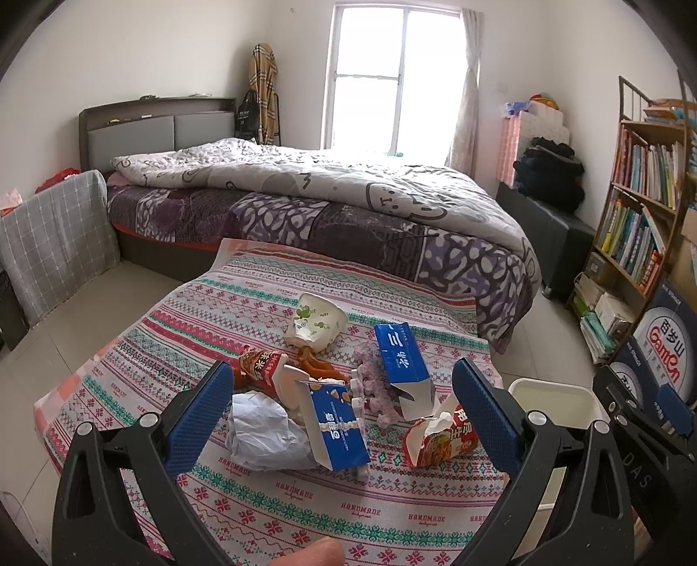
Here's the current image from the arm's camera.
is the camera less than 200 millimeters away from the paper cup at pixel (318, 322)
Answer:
No.
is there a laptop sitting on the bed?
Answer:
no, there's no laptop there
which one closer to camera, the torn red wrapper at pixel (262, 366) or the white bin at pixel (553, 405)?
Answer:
The torn red wrapper.
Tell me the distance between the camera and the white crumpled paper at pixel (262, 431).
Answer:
219 millimeters.
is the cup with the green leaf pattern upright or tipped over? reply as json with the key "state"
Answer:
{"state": "tipped over"}
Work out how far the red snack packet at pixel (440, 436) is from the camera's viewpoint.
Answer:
231 millimeters.
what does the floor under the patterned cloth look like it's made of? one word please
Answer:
tile
